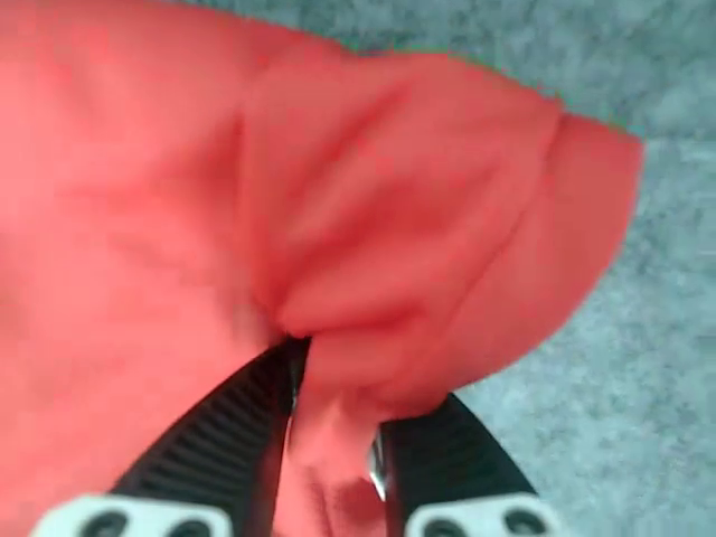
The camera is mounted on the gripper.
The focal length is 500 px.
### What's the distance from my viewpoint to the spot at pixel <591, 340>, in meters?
0.133 meters

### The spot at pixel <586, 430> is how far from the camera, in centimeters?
15.2 centimeters

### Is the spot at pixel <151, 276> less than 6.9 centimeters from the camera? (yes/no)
no

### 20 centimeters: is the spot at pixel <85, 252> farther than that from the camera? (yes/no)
no

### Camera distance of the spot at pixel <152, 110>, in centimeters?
8.8 centimeters

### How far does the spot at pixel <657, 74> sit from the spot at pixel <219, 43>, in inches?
3.2 inches

